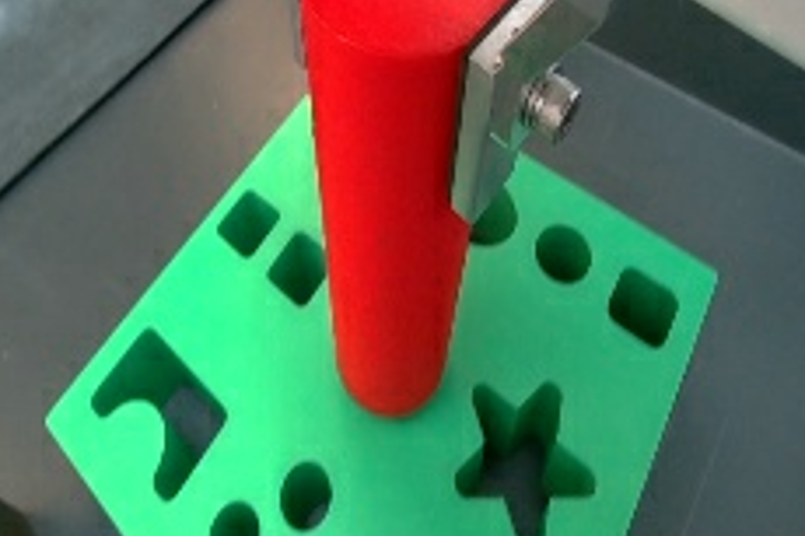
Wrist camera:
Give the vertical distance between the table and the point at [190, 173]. 0.000 metres
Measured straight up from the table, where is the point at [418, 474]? 0.049 metres
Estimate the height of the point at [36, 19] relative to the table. 0.047 metres
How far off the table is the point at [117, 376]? 0.044 metres
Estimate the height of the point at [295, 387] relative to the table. 0.048 metres
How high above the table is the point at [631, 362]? 0.049 metres
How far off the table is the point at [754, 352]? 0.000 metres
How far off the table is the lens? 0.281 metres
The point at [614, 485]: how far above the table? 0.049 metres
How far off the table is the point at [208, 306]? 0.048 metres
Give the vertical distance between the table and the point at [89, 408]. 0.049 metres
